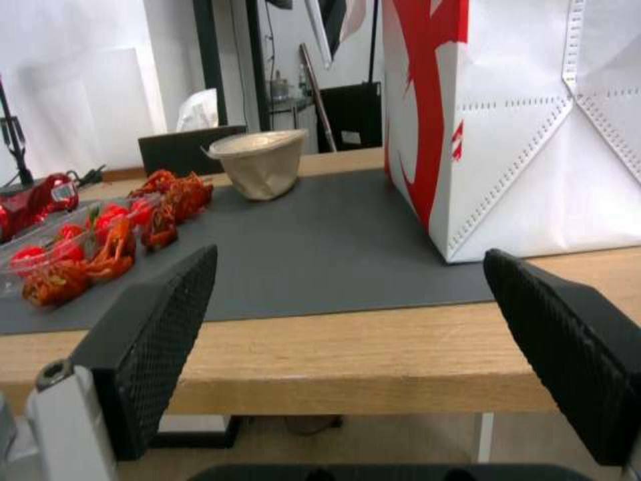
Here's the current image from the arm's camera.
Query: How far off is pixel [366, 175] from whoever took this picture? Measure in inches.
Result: 22.5 in
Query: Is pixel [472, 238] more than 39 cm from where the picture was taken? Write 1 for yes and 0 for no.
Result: 0
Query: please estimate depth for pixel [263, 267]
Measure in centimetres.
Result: 30.8 cm
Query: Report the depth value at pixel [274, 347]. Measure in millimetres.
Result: 207 mm
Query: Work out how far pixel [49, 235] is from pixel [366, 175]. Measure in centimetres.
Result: 48.8 cm
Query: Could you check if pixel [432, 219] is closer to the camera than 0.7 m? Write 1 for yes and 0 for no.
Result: 1
